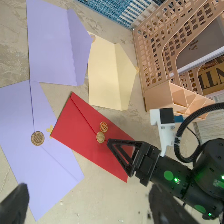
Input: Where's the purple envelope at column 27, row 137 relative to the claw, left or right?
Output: left
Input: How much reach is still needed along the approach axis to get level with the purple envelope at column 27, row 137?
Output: around 0.156 meters
